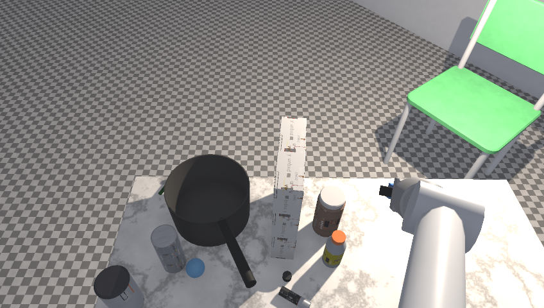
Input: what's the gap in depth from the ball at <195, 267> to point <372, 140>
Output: 127.9cm.
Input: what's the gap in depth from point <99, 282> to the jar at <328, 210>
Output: 11.9cm.
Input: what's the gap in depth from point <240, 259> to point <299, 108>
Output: 153.4cm.
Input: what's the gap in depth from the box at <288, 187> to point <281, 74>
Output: 181.4cm.
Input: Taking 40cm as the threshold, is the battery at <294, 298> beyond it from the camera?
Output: Yes.
